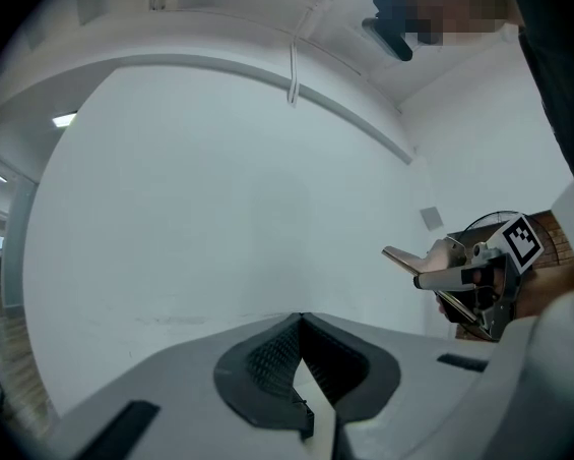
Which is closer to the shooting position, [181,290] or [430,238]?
[181,290]

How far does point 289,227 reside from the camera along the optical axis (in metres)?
0.522

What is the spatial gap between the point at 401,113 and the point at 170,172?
2412 mm

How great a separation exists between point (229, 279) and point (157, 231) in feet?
0.787

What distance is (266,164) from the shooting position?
0.546 m

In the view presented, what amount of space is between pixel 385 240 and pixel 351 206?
0.302 m

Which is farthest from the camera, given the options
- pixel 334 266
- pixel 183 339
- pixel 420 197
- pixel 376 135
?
pixel 420 197

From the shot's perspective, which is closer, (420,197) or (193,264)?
(193,264)

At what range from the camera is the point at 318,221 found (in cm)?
58.0

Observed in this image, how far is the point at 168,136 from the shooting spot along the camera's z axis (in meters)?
0.417

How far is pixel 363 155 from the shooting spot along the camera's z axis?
847mm

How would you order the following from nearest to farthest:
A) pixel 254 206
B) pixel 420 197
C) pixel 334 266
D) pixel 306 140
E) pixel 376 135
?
pixel 254 206 → pixel 334 266 → pixel 306 140 → pixel 376 135 → pixel 420 197

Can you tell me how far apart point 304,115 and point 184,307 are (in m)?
0.958

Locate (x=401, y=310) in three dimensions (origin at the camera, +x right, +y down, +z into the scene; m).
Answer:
(0.674, 0.475, 0.697)

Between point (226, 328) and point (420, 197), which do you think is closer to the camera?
point (226, 328)

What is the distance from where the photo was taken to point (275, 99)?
659mm

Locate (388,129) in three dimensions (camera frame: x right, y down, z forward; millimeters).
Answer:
(868, -893, 1054)

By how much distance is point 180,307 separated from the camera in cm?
33.5

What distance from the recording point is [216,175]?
1.517ft

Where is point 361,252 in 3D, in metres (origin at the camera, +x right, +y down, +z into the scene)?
(0.335, 0.102, 0.642)

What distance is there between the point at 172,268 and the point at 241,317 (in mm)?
231

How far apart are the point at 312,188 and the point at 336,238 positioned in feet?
0.739

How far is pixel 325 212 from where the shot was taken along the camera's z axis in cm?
60.7
